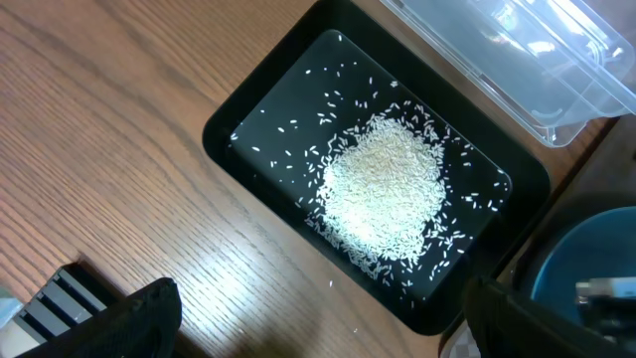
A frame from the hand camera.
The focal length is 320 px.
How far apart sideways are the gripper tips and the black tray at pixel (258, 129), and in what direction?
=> 5.9cm left
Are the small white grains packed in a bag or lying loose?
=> Lying loose
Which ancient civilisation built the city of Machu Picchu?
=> The Inca civilisation built Machu Picchu.
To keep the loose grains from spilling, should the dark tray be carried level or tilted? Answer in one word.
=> Level
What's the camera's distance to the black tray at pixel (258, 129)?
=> 31.1cm
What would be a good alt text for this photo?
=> A mound of small white grains sits in a black tray on a wooden surface, with a clear plastic container nearby.
